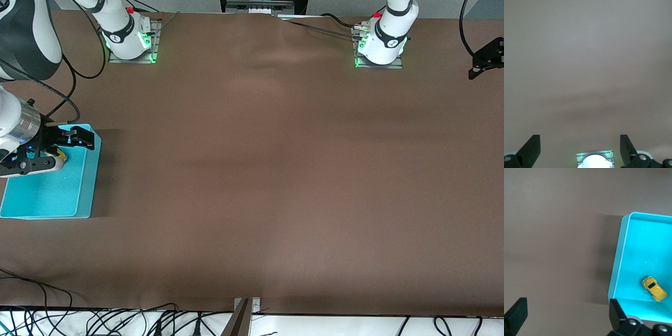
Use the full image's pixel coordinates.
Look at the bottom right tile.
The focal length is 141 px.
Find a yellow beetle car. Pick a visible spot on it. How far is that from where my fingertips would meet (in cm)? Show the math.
Where the fingertips would meet: pixel (569, 301), depth ≈ 16.4 cm
Yellow beetle car: pixel (654, 289), depth ≈ 47.7 cm
Forward = object depth - fingertip depth = 47.7 - 16.4 = 31.3 cm
Right of the fingertips ≈ 27.2 cm
Down from the fingertips ≈ 7.2 cm
Straight-line distance = √(forward² + right² + down²) = √(31.3² + 27.2² + 7.2²) = 42.1 cm
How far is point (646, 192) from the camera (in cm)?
44.4
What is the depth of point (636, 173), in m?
0.433
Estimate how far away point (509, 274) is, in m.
0.519
